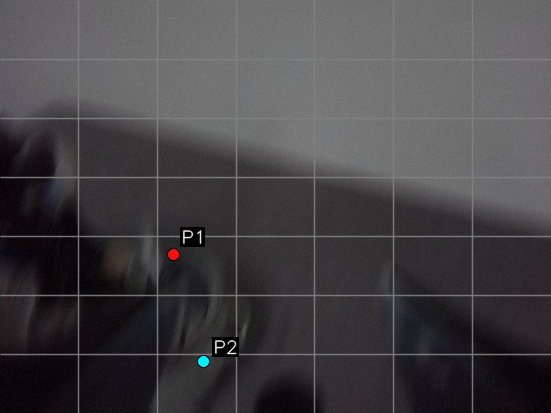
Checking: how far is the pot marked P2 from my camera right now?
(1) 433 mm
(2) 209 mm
(1) 433 mm
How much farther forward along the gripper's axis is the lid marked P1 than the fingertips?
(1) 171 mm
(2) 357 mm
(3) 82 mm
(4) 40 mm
(2) 357 mm
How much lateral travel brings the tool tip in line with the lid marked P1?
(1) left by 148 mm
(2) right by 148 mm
(1) left by 148 mm
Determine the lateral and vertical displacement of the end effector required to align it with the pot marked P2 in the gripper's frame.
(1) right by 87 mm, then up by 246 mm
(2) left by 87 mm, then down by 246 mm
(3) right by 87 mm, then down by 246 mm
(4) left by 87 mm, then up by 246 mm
(2) left by 87 mm, then down by 246 mm
